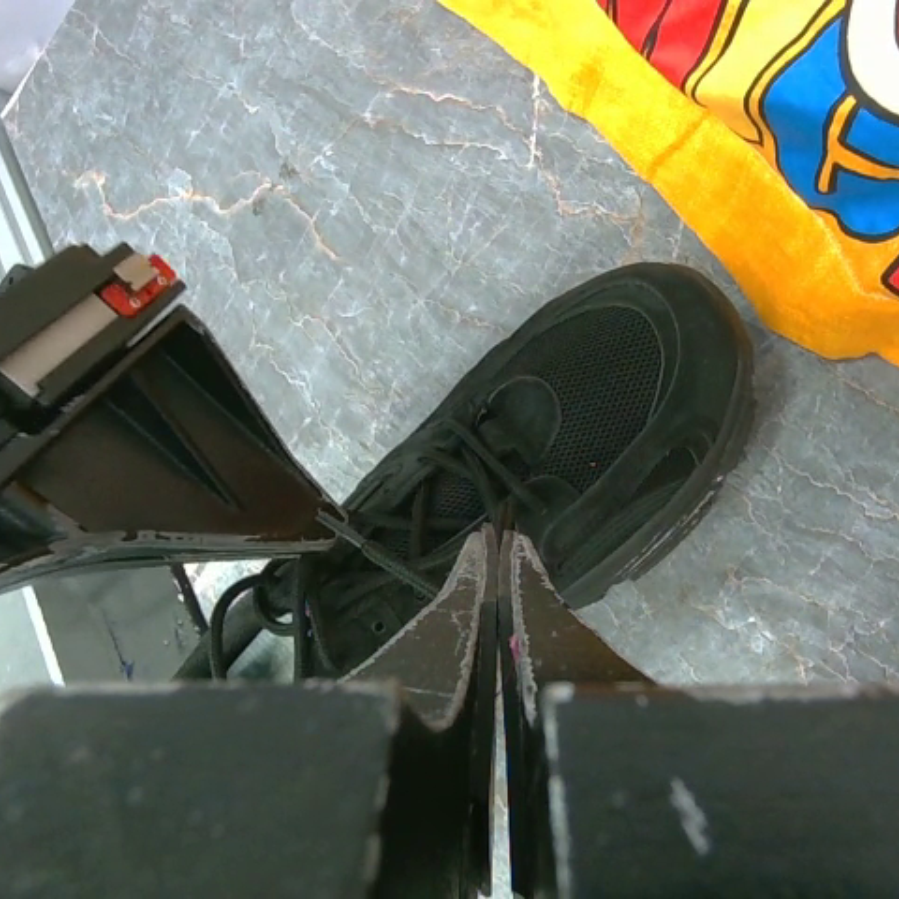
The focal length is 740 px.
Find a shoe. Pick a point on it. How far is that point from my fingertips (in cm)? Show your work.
Where the fingertips would meet: at (502, 553), depth ~ 14.9 cm
Shoe: at (596, 429), depth ~ 23.3 cm
Forward = object depth - fingertip depth = 23.3 - 14.9 = 8.4 cm
Right of the fingertips ~ 2.9 cm
Down from the fingertips ~ -2.7 cm
Distance = sqrt(forward**2 + right**2 + down**2) = sqrt(8.4**2 + 2.9**2 + (-2.7)**2) = 9.3 cm
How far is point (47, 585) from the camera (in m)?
0.47
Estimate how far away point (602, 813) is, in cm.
3.1
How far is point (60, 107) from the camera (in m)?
0.53
